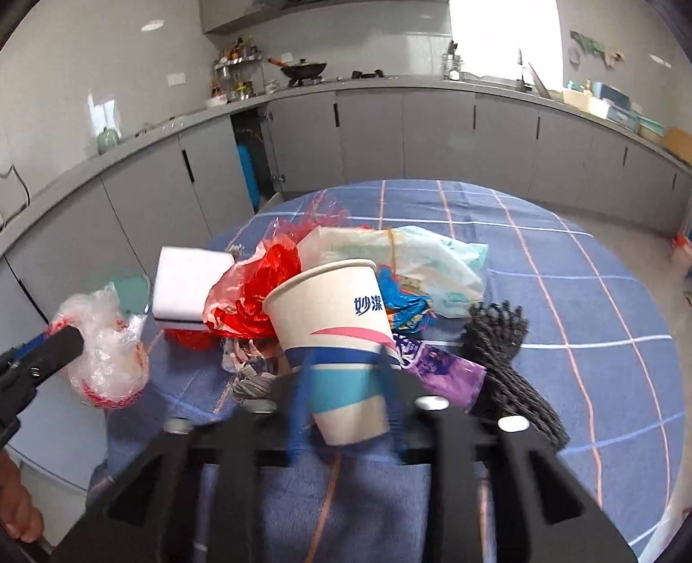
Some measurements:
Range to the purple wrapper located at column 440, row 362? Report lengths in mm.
150

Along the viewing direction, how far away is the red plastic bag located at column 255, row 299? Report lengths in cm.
14.8

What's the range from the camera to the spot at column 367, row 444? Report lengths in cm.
14.5

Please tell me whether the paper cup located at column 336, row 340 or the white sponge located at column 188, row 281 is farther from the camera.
white sponge

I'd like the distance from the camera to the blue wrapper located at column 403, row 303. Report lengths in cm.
18.0

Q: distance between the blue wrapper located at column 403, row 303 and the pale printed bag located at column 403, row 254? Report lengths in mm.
34

